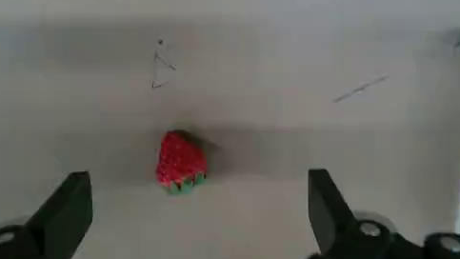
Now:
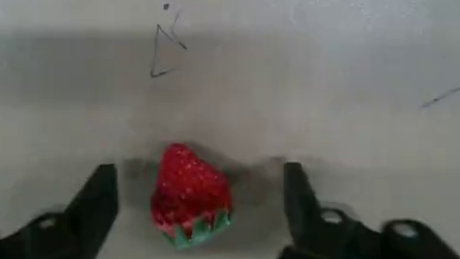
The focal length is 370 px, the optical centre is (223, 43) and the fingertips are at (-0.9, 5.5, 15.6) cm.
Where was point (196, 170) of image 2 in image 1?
[184, 149]
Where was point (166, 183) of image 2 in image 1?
[164, 156]
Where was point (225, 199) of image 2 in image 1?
[202, 166]
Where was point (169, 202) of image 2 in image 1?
[166, 168]
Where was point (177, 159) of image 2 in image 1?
[171, 142]
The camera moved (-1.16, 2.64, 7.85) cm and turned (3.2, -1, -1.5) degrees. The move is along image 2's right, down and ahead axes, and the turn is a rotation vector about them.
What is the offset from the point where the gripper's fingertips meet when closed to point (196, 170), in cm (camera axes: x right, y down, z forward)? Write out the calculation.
In image 1: (184, 149)
Lens distortion: small
Corrected for the turn = (184, 149) rotated by (-3.2, 1, 1.5) degrees = (187, 171)
Parallax in x = 187 - 196 = -9 px, too small to triangulate
Depth ≈ 14.5 cm
Right of the camera = (x - centre x) * depth / focal length = (196 - 223) * 14.5 / 370 = -1.1 cm
Down from the camera = (y - centre y) * depth / focal length = (170 - 43) * 14.5 / 370 = 5.0 cm
Offset = (right, down, depth) - fingertips = (-1.1, 5.0, 14.5) - (-0.9, 5.5, 15.6) = (-0.2, -0.5, -1.1) cm
Between the fingers? yes
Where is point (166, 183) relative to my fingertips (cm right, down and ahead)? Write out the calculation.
In image 1: (164, 156)
Lens distortion: small
Corrected for the turn = (164, 156) rotated by (-3.2, 1, 1.5) degrees = (166, 177)
Parallax in y = 177 - 183 = -6 px, too small to triangulate
Depth ≈ 14.3 cm
Right of the camera = (x - centre x) * depth / focal length = (166 - 223) * 14.3 / 370 = -2.2 cm
Down from the camera = (y - centre y) * depth / focal length = (183 - 43) * 14.3 / 370 = 5.4 cm
Offset = (right, down, depth) - fingertips = (-2.2, 5.4, 14.3) - (-0.9, 5.5, 15.6) = (-1.3, -0.1, -1.3) cm
Between the fingers? yes
